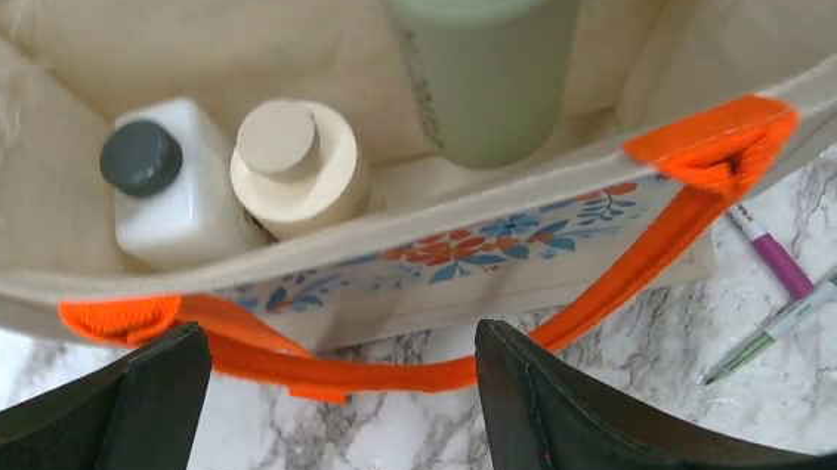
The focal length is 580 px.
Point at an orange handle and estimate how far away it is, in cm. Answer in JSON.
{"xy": [720, 151], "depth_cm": 14.5}
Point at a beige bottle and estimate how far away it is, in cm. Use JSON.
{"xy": [299, 173], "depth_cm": 27.9}
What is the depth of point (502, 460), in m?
0.123
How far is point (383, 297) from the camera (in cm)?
38.7
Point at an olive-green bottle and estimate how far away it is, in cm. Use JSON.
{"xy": [484, 43], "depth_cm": 17.7}
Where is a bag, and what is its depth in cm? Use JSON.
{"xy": [65, 14], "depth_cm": 25.1}
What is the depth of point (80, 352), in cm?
44.0
